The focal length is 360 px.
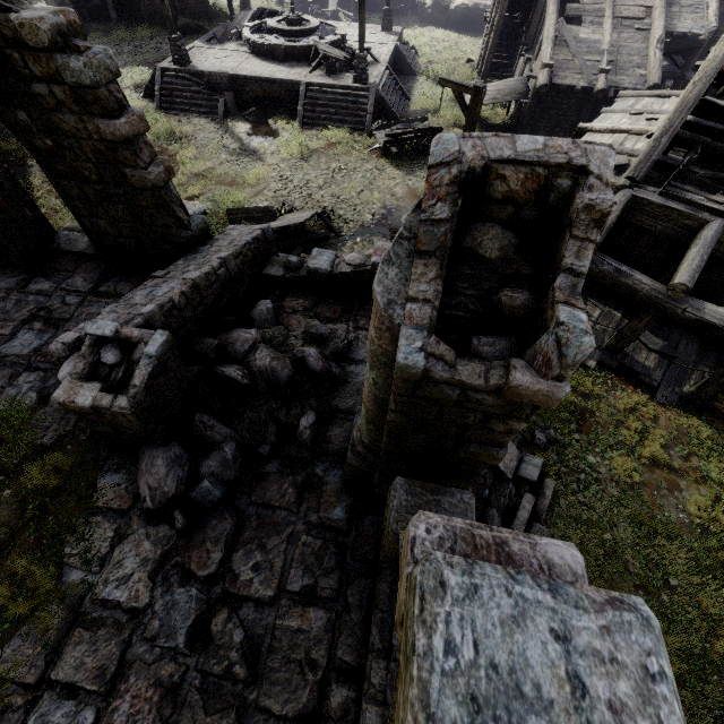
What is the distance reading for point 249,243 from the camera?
9031mm

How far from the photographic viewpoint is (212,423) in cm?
648

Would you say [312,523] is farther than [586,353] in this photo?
Yes

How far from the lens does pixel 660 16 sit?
16453mm

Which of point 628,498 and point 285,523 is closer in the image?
point 285,523

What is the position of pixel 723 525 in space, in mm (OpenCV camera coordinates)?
(7149, 3233, 7160)

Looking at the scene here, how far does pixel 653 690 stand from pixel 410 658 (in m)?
0.80

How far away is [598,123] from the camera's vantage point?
12.9 m

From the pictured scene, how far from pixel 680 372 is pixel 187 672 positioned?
1294 cm

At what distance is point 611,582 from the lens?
6410 mm

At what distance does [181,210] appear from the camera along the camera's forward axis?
880 cm

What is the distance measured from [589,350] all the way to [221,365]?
6.63 meters

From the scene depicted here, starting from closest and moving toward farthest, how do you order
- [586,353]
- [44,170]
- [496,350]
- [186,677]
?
[586,353]
[496,350]
[186,677]
[44,170]

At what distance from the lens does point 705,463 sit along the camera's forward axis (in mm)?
8312

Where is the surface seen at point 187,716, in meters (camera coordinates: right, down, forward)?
(-2.30, 4.68, 4.77)

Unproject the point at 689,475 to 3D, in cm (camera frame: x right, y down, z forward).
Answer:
(734, 255, 811)

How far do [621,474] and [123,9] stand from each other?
47.3 meters

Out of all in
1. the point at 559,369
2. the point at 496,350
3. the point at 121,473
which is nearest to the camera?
the point at 559,369

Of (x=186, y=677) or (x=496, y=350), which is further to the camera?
(x=186, y=677)

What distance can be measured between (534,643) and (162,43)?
38.7 m

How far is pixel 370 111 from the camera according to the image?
18.7 m

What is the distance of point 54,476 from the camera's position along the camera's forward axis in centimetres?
636

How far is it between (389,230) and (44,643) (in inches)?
551
